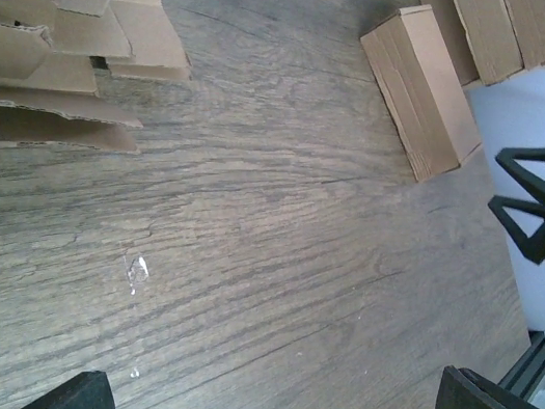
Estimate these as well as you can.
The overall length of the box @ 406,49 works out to 7.0 inches.
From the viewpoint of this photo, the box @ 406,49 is 17.3 inches away.
